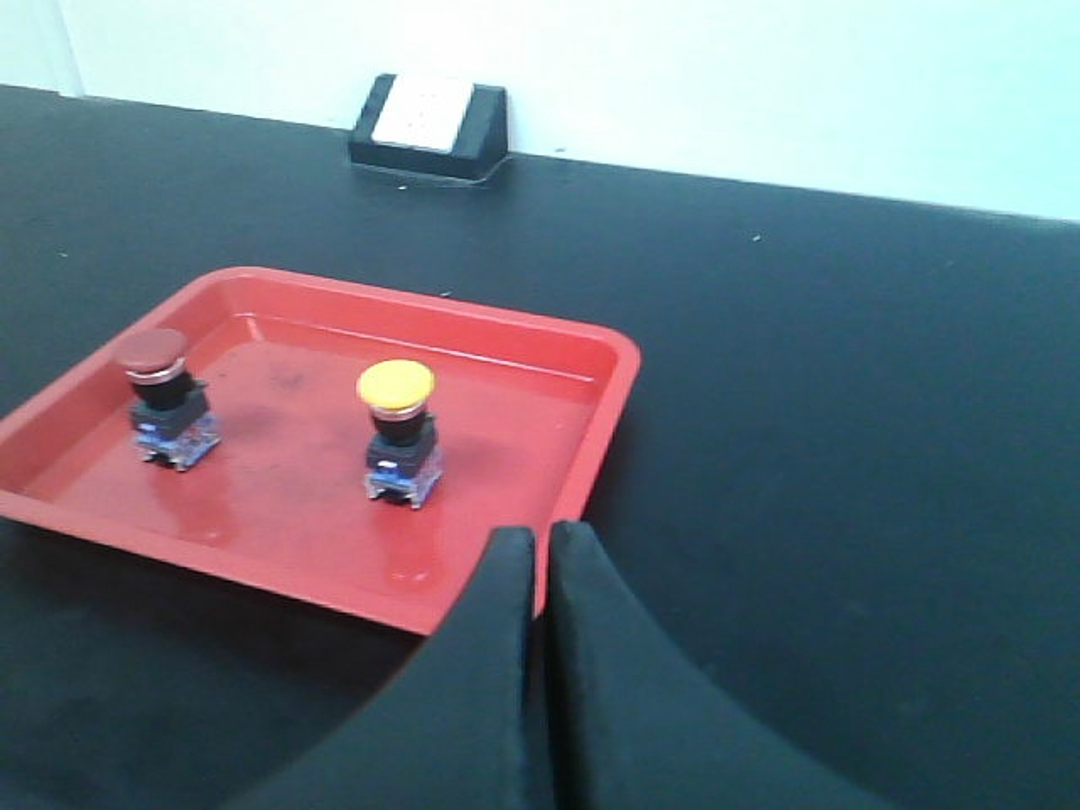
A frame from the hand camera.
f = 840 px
Is the yellow cap @ (395, 383) narrow enough for a parallel gripper with a 2.3 centimetres stroke?
No
which way does the yellow cap @ (395, 383) move in the image to get to the tray @ (272, 513), up or down?
Down
